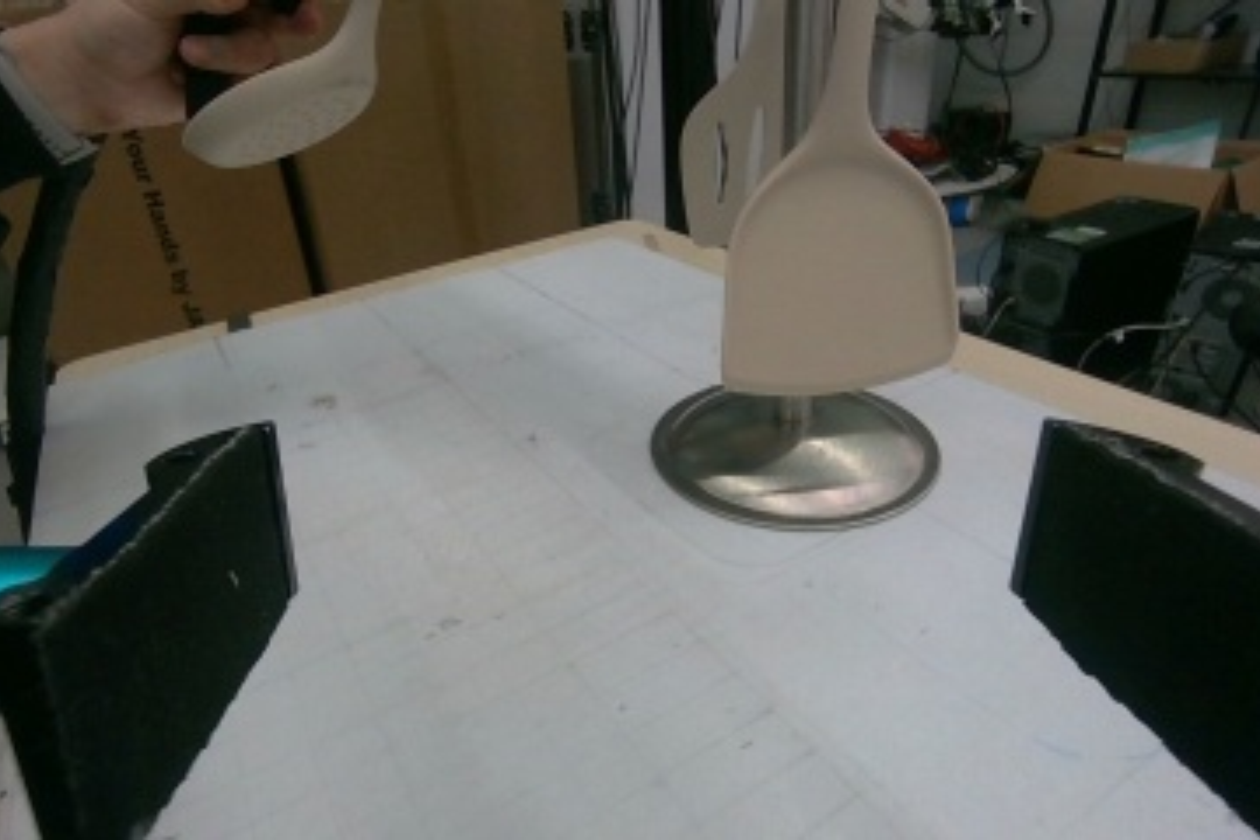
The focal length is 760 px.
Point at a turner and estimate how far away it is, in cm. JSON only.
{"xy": [295, 103], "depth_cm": 36.1}
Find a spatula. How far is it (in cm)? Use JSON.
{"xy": [841, 281], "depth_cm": 31.0}
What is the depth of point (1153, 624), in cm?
7.0
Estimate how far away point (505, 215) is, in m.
2.09
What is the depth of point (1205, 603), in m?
0.07
